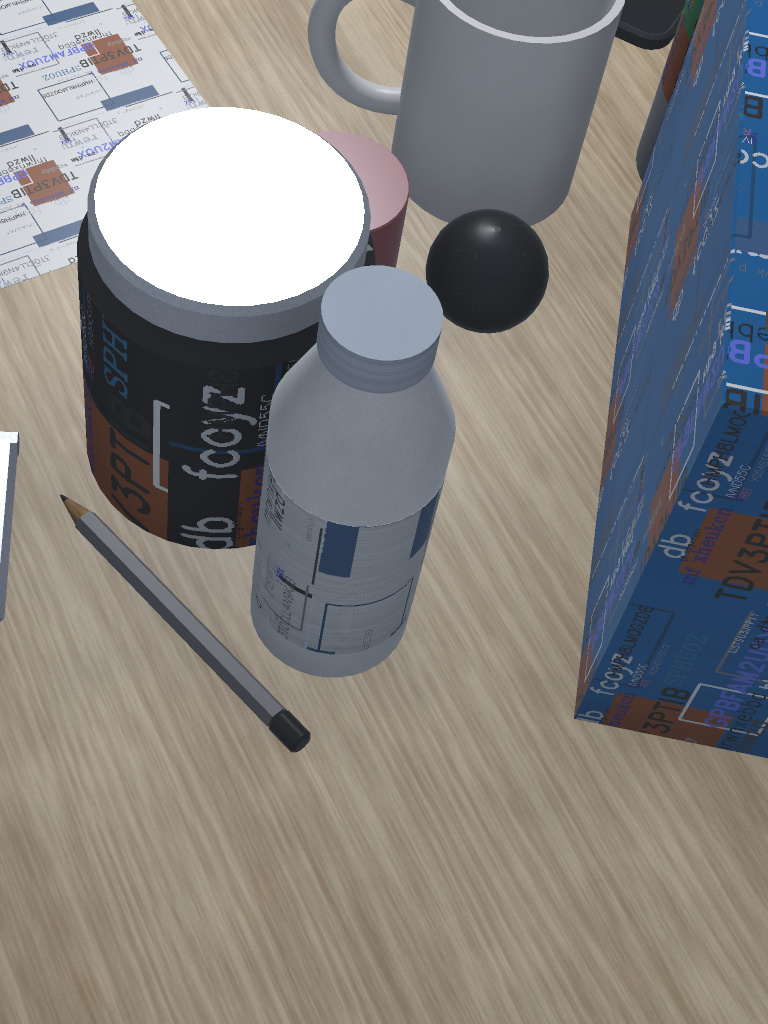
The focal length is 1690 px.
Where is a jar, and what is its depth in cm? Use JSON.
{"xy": [205, 307], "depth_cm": 44.0}
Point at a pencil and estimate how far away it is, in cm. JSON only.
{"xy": [190, 628], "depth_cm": 51.1}
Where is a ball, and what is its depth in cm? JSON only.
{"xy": [487, 270], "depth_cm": 56.5}
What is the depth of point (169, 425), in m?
0.478
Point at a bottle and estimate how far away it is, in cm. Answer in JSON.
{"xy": [352, 477], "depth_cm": 43.0}
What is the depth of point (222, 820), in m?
0.486
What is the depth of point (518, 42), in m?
0.551
